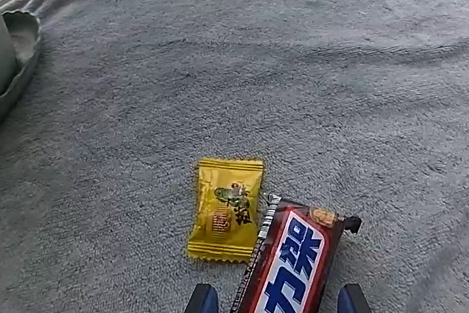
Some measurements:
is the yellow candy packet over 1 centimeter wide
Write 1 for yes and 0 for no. 1
